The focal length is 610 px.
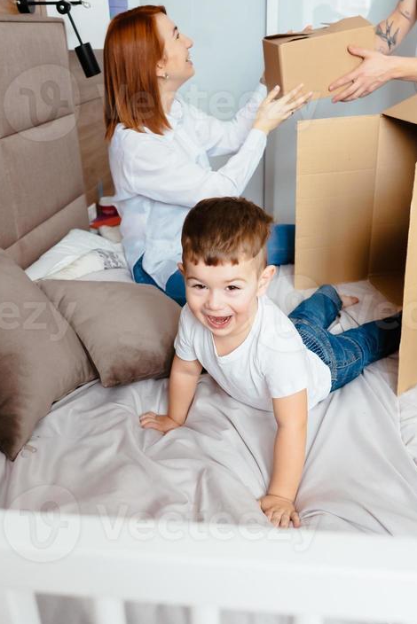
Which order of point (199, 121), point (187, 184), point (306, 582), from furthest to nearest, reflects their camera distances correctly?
point (199, 121)
point (187, 184)
point (306, 582)

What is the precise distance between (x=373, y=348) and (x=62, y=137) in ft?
3.70

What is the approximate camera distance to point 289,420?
94 cm

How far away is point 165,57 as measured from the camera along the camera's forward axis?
1511 mm

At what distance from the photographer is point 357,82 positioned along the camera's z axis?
150 cm

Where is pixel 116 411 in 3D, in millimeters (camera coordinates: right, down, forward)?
(-163, 177, 1072)

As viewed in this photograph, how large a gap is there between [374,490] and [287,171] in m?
2.36

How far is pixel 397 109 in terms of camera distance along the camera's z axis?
1453 millimetres

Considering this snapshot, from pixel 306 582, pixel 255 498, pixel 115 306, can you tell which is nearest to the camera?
pixel 306 582

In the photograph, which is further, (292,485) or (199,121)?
(199,121)

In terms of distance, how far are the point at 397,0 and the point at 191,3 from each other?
3.02 ft

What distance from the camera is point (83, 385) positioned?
115 centimetres

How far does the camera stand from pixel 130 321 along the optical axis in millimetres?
1173

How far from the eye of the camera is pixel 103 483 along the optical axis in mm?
855

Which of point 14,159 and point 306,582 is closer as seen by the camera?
point 306,582

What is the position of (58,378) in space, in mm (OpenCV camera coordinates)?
(-262, 115, 1054)

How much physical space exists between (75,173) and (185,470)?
1.27 meters

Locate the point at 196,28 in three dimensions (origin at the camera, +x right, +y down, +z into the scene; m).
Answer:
(-0.06, -1.33, 2.88)

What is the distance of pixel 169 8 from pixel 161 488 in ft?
8.60

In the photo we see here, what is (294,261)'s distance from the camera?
1743mm

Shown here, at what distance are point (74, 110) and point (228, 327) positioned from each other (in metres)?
1.28

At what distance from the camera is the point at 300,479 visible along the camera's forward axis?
3.07 ft

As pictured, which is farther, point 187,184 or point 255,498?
point 187,184
